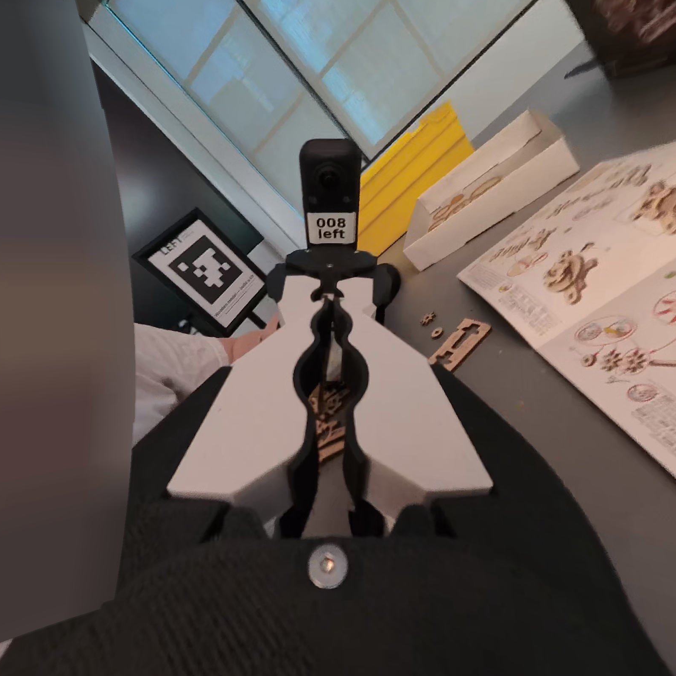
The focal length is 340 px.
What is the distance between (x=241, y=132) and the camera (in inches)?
106.22

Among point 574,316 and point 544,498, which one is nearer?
point 544,498

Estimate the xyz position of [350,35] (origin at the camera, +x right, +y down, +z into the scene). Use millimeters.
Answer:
(92, -2170, 2373)

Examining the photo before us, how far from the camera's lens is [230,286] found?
0.99 m

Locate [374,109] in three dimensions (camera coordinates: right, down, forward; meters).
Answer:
(0.279, -1.765, 2.572)

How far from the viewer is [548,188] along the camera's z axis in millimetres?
308

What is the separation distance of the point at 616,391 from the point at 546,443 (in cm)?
3.5

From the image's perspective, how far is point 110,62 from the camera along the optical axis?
2.36 m

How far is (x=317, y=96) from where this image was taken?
2.53 metres

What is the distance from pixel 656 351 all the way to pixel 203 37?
3363 mm

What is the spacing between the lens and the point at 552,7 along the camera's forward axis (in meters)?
2.19

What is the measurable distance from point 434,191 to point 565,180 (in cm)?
22.0

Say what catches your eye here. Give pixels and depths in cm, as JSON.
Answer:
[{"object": "open instruction sheet", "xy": [632, 317], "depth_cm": 16.2}, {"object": "white box", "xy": [491, 202], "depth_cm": 32.6}, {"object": "marker sign", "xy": [204, 269], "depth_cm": 94.9}]

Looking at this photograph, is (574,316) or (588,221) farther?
(588,221)

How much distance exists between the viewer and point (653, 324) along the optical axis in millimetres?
153

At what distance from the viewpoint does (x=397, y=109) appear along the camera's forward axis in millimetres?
2562

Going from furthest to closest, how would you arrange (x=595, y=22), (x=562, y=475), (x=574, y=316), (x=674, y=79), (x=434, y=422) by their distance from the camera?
(x=595, y=22) → (x=674, y=79) → (x=574, y=316) → (x=562, y=475) → (x=434, y=422)

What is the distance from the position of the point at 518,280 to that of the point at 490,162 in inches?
12.91
